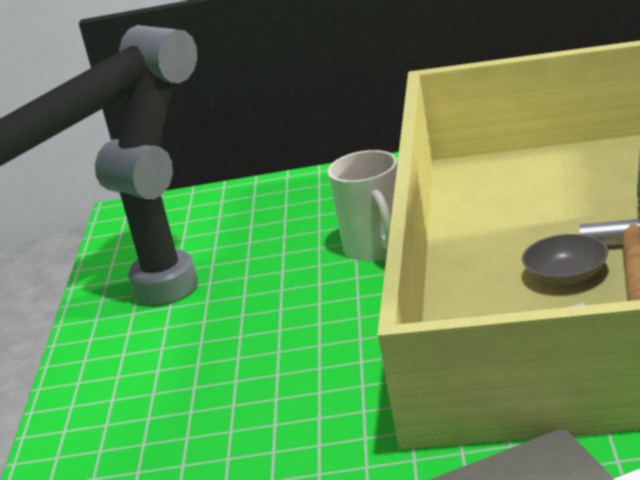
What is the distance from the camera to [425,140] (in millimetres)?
1612

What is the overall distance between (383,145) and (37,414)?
0.805 meters

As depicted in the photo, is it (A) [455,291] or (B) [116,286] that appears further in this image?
(B) [116,286]

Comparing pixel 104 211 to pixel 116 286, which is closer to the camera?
pixel 116 286

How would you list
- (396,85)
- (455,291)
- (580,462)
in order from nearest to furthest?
1. (580,462)
2. (455,291)
3. (396,85)

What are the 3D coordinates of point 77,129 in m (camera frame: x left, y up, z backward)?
(0.670, 0.305, -3.687)

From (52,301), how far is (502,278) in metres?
2.215

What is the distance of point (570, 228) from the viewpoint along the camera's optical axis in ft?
4.807

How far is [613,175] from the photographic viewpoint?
1.558m

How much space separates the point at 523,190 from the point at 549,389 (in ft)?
1.558

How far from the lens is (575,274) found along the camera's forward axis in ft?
4.368

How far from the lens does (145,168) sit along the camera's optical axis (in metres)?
1.417

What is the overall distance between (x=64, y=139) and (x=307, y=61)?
74.94 inches

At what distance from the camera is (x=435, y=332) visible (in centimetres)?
111.5

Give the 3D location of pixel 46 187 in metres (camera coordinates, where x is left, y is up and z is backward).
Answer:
(0.764, 0.147, -3.726)

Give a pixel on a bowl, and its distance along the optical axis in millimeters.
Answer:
[565, 258], 1400 millimeters

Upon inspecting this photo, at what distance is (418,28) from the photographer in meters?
1.889

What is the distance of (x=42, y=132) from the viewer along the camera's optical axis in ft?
4.580
